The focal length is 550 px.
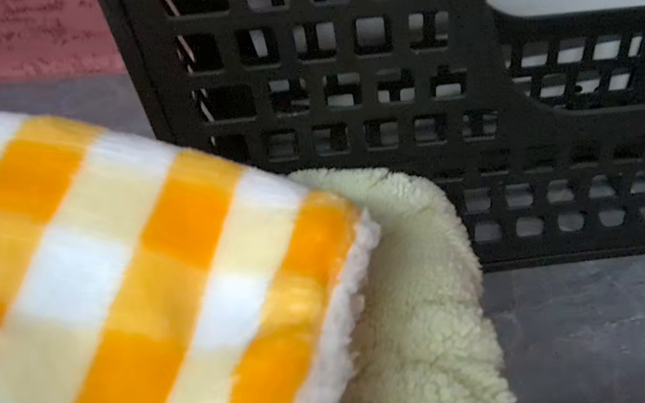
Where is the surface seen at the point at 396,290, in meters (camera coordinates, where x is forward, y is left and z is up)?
(0.167, -0.024, -0.025)

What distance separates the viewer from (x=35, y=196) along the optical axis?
150mm

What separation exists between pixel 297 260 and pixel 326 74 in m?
0.089

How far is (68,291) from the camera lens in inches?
5.33

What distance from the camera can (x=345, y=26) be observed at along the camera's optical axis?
0.195m

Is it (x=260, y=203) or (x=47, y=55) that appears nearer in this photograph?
(x=260, y=203)

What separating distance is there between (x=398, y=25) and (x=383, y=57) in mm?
13

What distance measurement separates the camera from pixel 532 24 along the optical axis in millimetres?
278

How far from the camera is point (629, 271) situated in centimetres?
26.3

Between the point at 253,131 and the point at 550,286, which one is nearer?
the point at 253,131

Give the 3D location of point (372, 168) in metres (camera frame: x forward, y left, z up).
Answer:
(0.235, -0.023, 0.013)

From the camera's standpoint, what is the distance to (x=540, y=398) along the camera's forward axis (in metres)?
0.227

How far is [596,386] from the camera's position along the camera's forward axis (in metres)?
0.226

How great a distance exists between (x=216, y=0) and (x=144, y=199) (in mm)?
79

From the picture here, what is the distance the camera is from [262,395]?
11.7cm

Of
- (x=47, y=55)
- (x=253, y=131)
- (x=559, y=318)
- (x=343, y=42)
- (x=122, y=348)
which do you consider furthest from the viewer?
(x=47, y=55)

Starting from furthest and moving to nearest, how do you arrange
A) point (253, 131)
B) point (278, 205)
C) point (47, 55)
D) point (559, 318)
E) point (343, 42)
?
1. point (47, 55)
2. point (559, 318)
3. point (253, 131)
4. point (343, 42)
5. point (278, 205)

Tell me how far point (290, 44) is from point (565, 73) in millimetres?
179

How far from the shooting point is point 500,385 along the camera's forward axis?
14.3 cm

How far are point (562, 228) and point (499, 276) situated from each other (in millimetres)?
40

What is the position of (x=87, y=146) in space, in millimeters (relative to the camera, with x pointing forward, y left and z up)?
(160, 61, 14)

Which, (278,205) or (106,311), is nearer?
(106,311)

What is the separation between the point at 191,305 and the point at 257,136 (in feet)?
0.338
